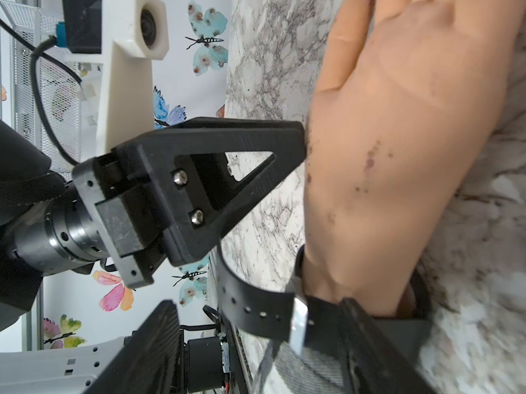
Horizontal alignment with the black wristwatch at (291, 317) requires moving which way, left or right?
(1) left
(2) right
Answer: 2
